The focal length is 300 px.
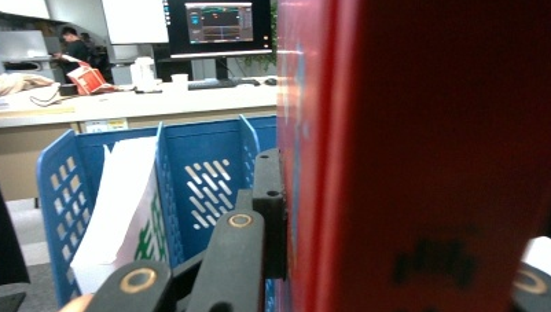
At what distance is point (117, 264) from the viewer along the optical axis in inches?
5.31

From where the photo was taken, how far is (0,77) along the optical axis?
1371 millimetres

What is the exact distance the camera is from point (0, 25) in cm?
407.1

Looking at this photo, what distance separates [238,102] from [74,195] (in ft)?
4.027

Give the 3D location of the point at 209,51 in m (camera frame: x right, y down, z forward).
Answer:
(-0.389, -0.615, 1.743)

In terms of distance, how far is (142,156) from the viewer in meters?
0.244

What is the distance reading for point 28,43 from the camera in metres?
3.973

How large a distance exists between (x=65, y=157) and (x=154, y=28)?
398.6 cm

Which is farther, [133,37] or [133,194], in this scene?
[133,37]

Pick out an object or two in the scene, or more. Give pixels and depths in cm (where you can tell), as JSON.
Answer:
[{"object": "white booklet", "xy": [122, 209], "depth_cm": 16.7}, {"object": "red cover", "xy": [423, 153]}]

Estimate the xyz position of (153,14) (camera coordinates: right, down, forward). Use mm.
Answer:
(-1494, -1729, 3589)

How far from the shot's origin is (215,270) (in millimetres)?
63

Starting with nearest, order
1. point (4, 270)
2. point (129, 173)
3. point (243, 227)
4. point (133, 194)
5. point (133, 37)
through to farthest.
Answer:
point (243, 227) → point (133, 194) → point (129, 173) → point (4, 270) → point (133, 37)

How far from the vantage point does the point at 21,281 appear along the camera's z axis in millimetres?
1112

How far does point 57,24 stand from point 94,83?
3872 millimetres

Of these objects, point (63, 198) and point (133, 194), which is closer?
point (133, 194)

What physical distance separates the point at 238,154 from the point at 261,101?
1.194 meters

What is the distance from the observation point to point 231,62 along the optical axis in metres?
1.912
